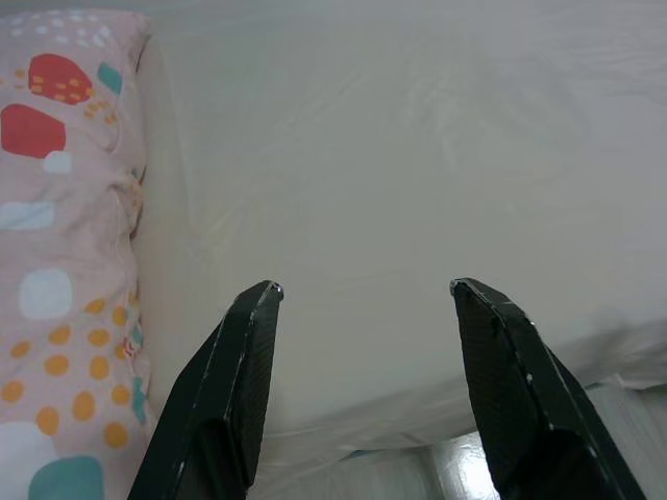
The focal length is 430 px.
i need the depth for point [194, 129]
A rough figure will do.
49 centimetres.

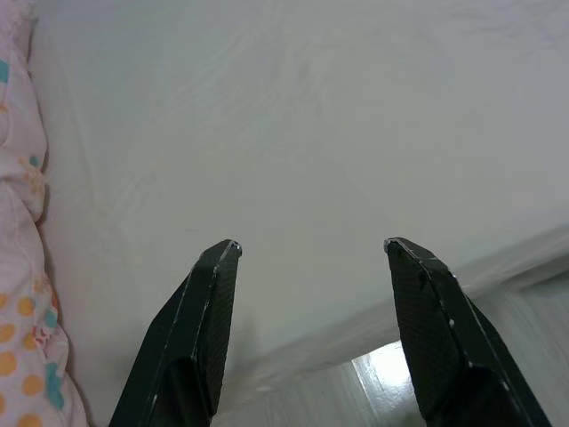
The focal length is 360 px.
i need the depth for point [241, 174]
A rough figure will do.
36 centimetres.

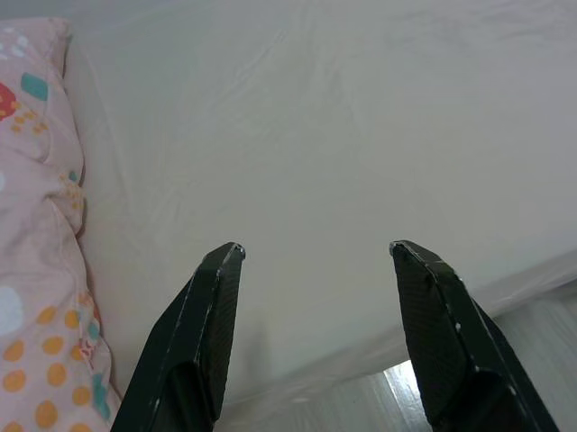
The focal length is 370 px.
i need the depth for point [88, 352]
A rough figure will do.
29 centimetres.

